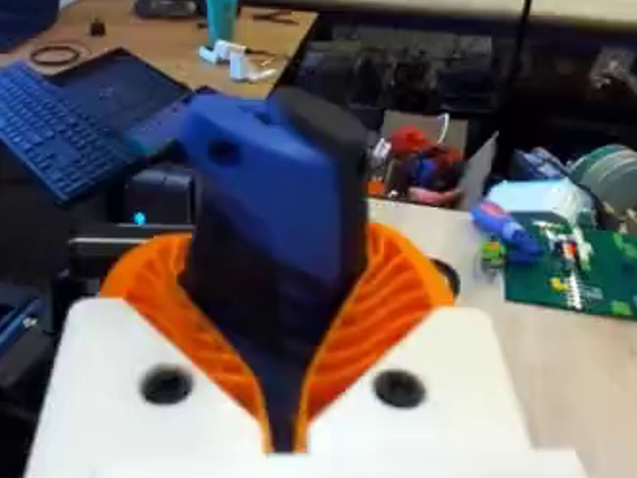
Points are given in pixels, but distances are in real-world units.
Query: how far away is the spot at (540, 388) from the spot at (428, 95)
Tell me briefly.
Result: Approximately 223.9 centimetres.
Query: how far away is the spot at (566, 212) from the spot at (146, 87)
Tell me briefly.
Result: Approximately 66.5 centimetres.
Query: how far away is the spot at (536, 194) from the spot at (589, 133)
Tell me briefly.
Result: Approximately 151.7 centimetres.
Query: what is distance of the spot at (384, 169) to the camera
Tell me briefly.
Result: Maybe 114.6 centimetres.
